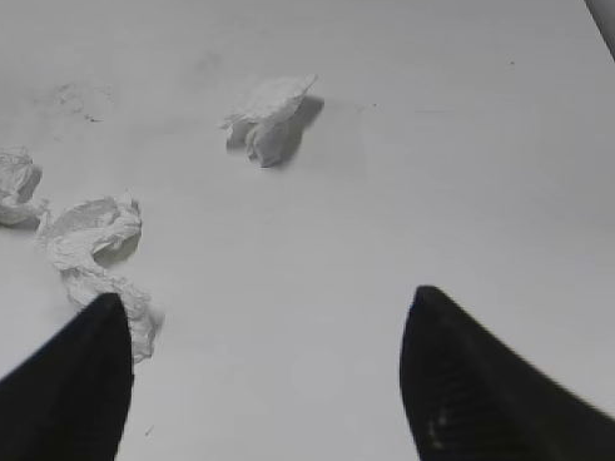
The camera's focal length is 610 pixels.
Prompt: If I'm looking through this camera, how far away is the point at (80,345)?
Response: It's about 94mm away.

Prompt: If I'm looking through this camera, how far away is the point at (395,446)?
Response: It's about 270mm away.

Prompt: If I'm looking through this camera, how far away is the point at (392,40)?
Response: It's about 468mm away.

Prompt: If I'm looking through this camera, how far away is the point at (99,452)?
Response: It's about 100mm away.

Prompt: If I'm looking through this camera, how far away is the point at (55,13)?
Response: It's about 485mm away.

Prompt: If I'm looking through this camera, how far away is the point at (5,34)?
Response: It's about 466mm away.

